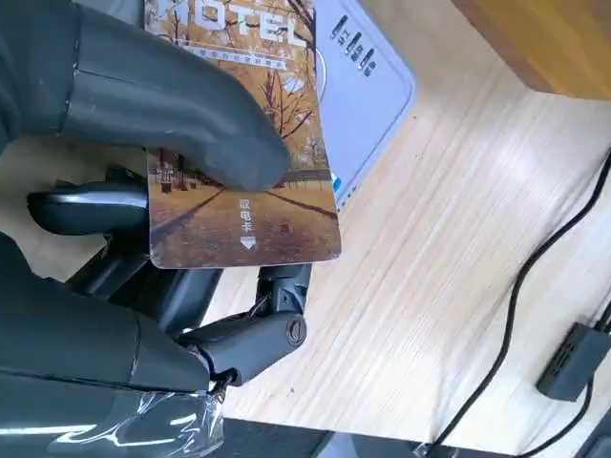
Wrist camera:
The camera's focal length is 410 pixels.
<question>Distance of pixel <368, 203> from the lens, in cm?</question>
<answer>It's roughly 21.2 cm from the lens.</answer>
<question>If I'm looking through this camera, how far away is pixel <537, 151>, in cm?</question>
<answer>26.2 cm.</answer>
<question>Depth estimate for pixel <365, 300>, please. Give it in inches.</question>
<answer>I'd estimate 9.2 in.</answer>
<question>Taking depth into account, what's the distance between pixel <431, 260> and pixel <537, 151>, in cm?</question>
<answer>Around 9.4 cm, point to point.</answer>
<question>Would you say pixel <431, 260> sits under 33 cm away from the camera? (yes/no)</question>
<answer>yes</answer>
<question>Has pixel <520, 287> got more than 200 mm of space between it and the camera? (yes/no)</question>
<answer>yes</answer>
